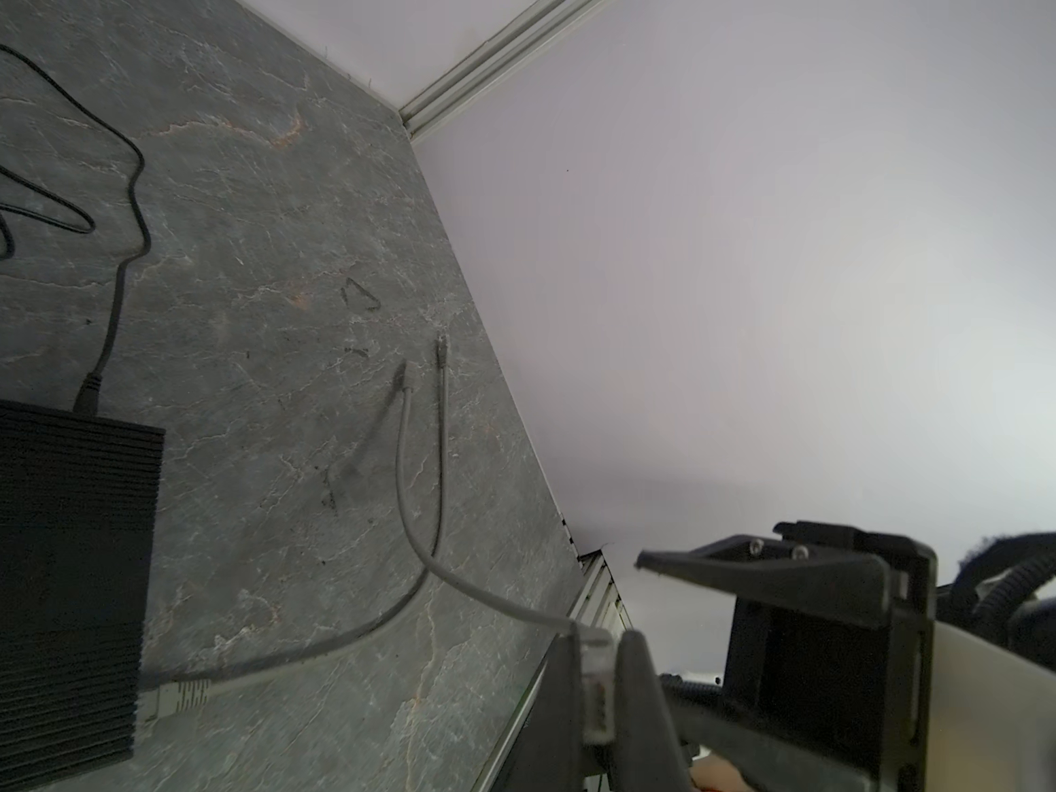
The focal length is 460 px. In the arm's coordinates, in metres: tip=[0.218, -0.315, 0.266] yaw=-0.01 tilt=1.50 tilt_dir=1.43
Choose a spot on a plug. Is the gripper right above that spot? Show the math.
Plug: pixel (597, 678)
Going straight down, the gripper lands: left of the image
Offset right in the image ≈ -0.010 m (as if seen from straight overhead; perspective puts the point's pixel right of the landing spot)
Offset up in the image ≈ -0.008 m
Image right, in the arm's axes = (cos(yaw), sin(yaw)) = (cos(-0.01), sin(-0.01)) = (1.000, -0.010)
Image up, in the arm's axes = (-sin(yaw), cos(yaw)) = (0.010, 1.000)
Move = offset right × image right + offset up × image up = -0.010 × (1.000, -0.010) + (-0.008) × (0.010, 1.000) = (-0.010, -0.008) m
Goal = tip + move = (0.218, -0.315) + (-0.010, -0.008) = (0.208, -0.323) m
Distance to move = √((-0.010)² + (-0.008)²) = 0.013 m
Lined up (within 0.02 m)? 0.013 < 0.02, so yes
